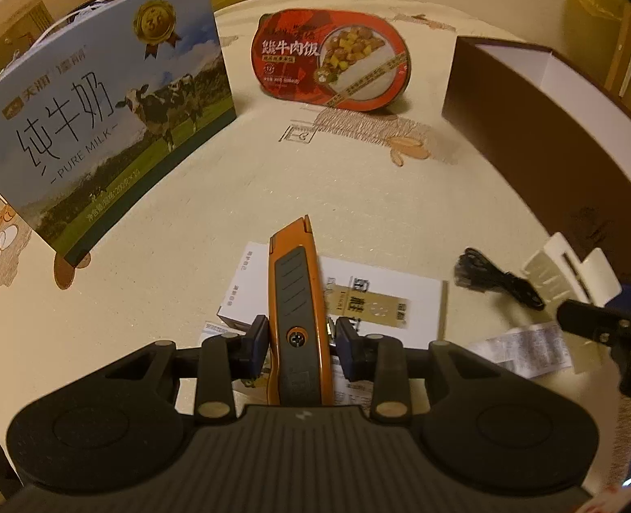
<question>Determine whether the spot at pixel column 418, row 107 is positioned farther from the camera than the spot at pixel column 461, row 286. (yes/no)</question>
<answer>Yes</answer>
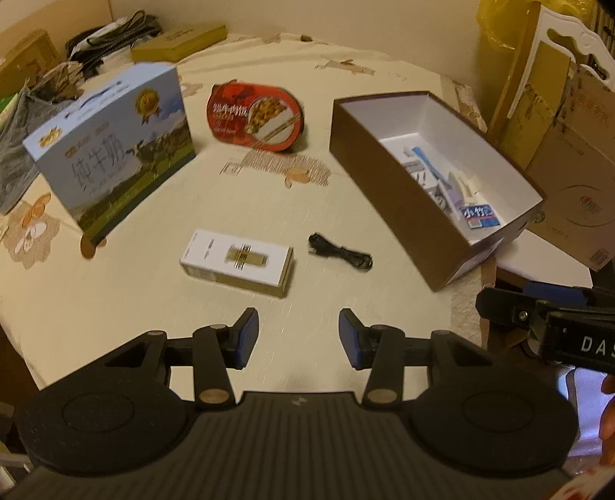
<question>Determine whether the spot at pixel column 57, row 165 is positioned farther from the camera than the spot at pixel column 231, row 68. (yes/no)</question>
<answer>No</answer>
